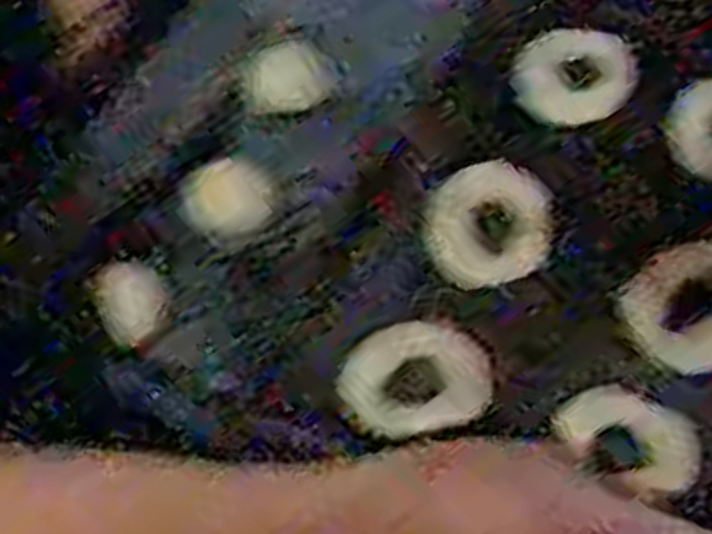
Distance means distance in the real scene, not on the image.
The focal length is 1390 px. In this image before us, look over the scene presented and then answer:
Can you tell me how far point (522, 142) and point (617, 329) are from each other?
7.80 inches

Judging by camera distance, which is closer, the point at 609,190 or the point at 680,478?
the point at 680,478

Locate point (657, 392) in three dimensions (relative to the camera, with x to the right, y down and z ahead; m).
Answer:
(0.172, 0.072, 0.782)

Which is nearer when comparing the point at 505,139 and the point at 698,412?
the point at 698,412

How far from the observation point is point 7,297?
88.9cm

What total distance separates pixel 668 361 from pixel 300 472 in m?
0.245

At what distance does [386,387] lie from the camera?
78.2cm

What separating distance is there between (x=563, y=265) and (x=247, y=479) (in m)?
0.268

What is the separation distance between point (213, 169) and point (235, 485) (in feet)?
0.921

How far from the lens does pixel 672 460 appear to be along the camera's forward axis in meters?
0.758

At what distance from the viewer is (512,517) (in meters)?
0.643

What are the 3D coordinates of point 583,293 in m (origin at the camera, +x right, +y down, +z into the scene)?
(0.132, 0.015, 0.801)

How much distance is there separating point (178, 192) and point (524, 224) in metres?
0.217

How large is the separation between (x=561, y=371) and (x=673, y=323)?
0.074 metres

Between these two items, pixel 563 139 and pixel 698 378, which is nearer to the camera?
pixel 698 378

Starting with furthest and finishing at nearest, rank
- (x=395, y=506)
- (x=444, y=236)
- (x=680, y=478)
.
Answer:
(x=444, y=236), (x=680, y=478), (x=395, y=506)

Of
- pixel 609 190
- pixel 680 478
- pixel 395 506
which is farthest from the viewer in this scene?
pixel 609 190

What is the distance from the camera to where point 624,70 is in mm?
910

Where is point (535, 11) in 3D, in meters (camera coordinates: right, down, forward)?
(0.118, -0.168, 0.914)

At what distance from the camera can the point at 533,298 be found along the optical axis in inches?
31.61

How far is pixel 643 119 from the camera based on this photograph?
0.882 m

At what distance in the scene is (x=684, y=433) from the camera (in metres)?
0.769

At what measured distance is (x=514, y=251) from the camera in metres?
0.831
